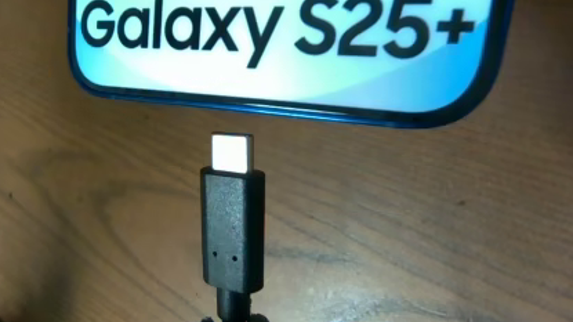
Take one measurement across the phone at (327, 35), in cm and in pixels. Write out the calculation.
Actual size ≈ 7.6 cm
Opposite edges: (69, 35), (506, 35)
Apparent size = 506 - 69 = 437 px
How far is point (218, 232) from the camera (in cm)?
9.0
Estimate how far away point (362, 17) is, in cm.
6.7
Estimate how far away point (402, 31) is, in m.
0.065
